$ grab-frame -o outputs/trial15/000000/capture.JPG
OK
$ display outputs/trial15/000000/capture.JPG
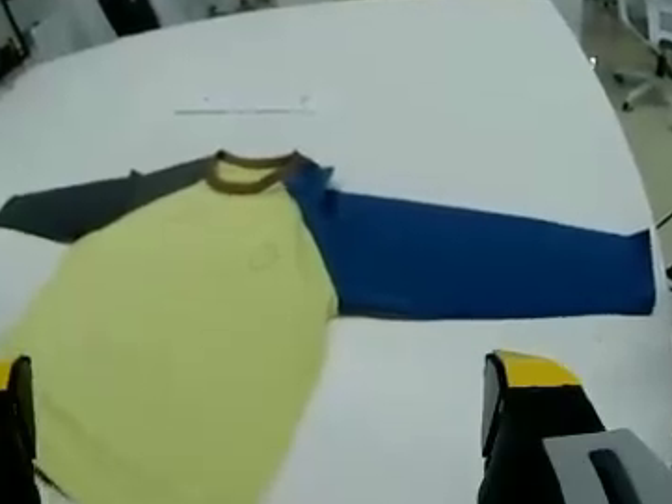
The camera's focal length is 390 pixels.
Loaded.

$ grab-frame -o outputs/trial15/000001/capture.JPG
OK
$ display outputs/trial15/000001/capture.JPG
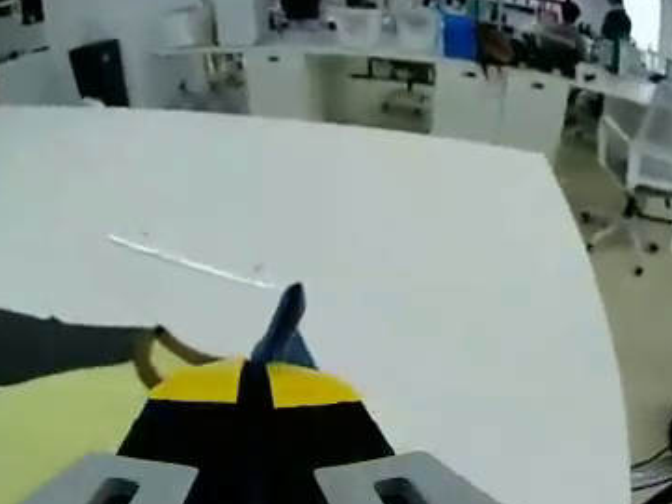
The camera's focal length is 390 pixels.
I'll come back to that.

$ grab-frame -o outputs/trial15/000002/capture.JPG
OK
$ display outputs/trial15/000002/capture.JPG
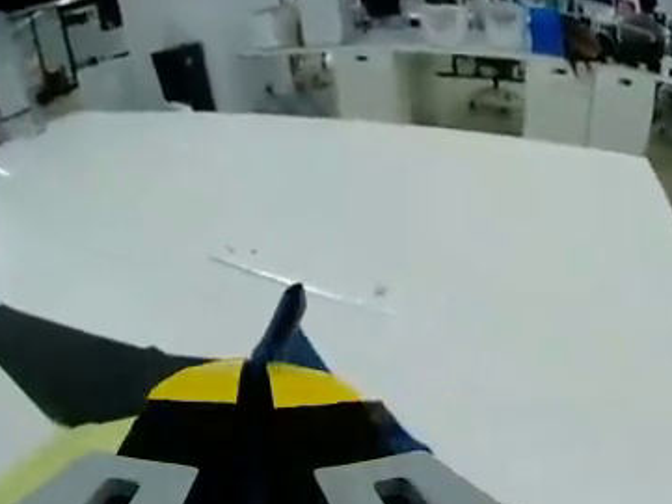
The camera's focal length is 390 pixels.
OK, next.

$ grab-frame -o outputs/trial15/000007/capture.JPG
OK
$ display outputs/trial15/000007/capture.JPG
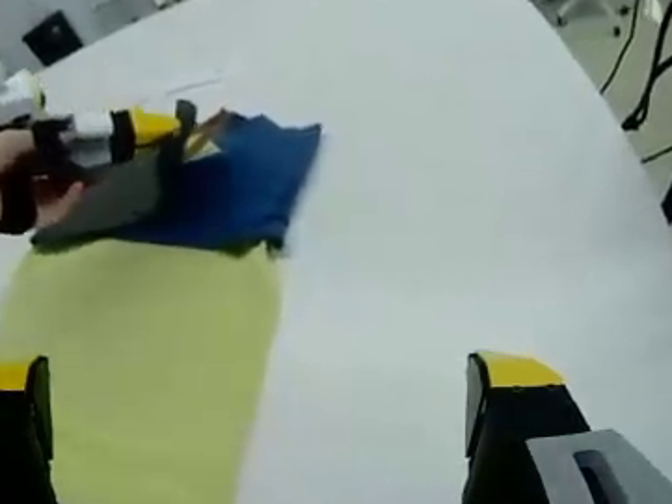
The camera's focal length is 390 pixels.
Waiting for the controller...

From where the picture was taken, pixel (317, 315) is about 27 cm away.
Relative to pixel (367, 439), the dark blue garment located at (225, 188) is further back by 15 cm.
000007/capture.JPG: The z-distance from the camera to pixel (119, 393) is 26 cm.
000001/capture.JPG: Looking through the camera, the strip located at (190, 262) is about 51 cm away.
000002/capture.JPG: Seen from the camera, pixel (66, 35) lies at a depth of 420 cm.
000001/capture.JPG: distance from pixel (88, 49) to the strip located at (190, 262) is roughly 251 cm
